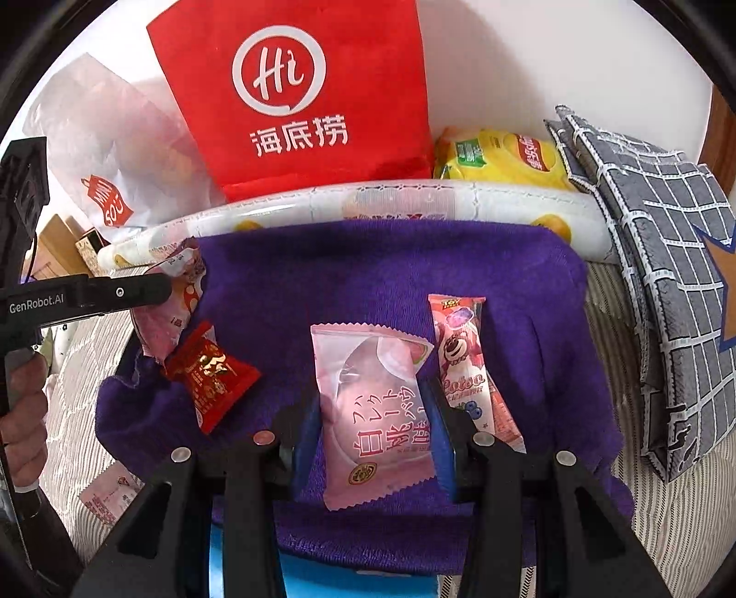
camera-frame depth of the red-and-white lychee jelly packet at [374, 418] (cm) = 9.1
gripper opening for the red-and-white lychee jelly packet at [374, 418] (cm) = 3.7
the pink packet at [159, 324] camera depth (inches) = 5.8
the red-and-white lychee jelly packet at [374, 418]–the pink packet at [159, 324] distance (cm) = 15.5
